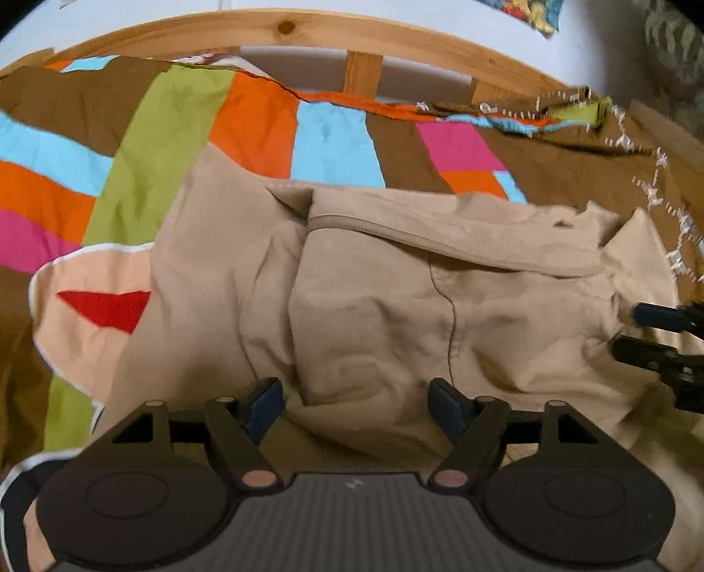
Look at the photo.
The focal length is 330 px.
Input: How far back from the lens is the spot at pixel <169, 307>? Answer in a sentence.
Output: I'd say 15.7 cm.
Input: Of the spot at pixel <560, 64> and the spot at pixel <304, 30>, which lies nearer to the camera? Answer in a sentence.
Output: I'd say the spot at pixel <304, 30>.
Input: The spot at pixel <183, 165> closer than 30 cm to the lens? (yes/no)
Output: yes
